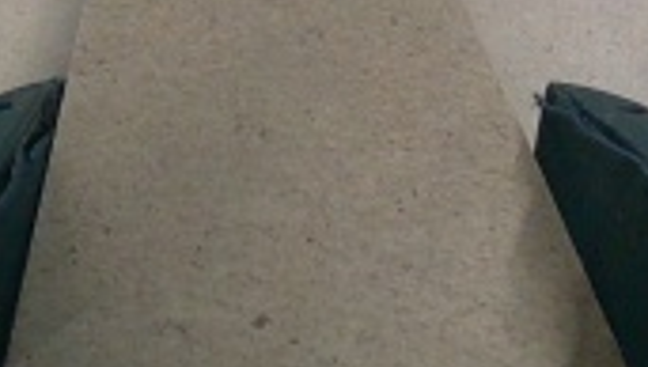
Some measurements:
point x=214, y=153 distance from lens (meters):
0.090
the fibreboard easel stand seen at x=278, y=157 camera range (meters):
0.091
estimated depth of point x=509, y=334 (meters):
0.082
sensor-to-point x=157, y=58 distance (meters):
0.099
real distance point x=509, y=334 to the fibreboard easel stand seen at x=278, y=157 (meters):
0.030
estimated 3D distance, point x=198, y=85 to point x=214, y=153 (meters):
0.011
measured depth of point x=130, y=58 (meters):
0.099
point x=551, y=262 camera distance (meters):
0.088
